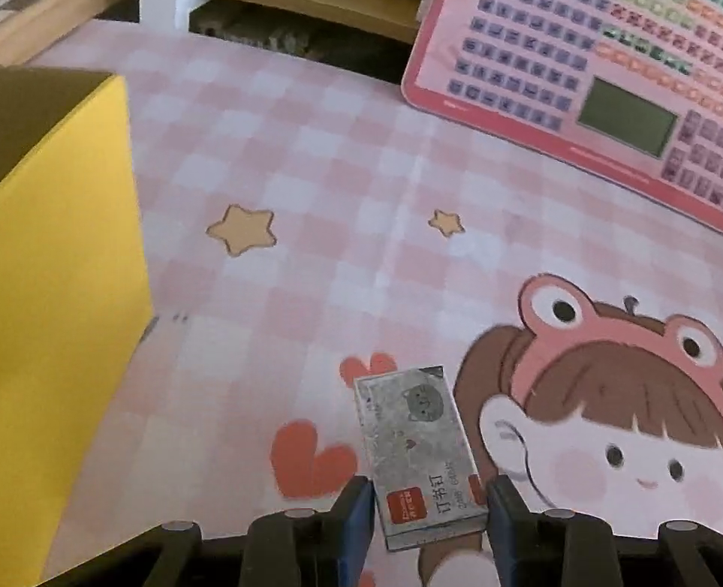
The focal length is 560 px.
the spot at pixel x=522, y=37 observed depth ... 34.7 cm
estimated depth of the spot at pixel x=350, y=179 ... 32.0 cm
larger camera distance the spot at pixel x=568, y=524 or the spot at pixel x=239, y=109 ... the spot at pixel x=239, y=109
